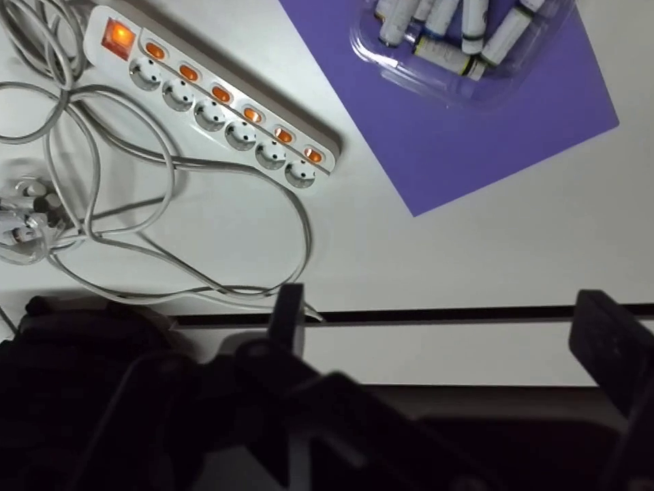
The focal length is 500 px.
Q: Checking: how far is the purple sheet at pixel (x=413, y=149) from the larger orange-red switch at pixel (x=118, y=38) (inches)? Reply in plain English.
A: 14.2 inches or so.
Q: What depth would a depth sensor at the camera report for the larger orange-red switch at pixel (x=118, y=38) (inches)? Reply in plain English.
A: 22.3 inches or so.
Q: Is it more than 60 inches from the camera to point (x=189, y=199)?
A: No
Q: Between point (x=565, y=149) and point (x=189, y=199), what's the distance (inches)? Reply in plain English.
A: Best guess: 19.8 inches.
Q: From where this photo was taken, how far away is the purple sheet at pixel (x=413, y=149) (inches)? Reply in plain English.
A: Roughly 24.5 inches.
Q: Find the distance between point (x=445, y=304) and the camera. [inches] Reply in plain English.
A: 29.9 inches from the camera.
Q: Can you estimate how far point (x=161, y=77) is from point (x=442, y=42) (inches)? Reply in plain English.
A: That's roughly 12.6 inches.
